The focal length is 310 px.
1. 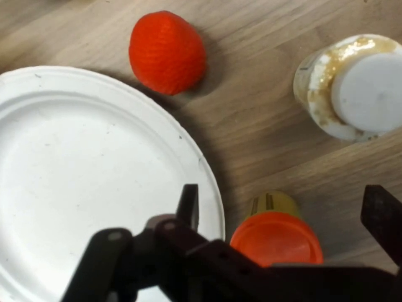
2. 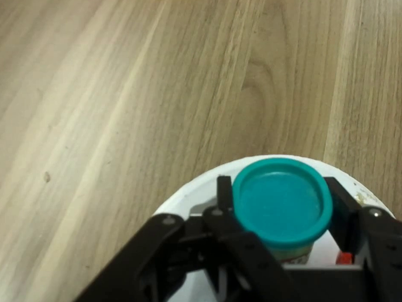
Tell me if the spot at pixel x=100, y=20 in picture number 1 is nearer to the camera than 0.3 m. yes
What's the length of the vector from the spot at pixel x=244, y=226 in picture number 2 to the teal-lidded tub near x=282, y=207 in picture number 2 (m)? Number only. 0.024
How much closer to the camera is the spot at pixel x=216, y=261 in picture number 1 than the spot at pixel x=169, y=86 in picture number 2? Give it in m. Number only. 0.143
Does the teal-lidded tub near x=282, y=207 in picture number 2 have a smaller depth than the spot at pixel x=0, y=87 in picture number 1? yes
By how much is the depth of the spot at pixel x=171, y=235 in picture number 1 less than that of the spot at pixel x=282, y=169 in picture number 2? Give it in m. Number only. 0.047
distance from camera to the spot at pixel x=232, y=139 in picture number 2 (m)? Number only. 0.228
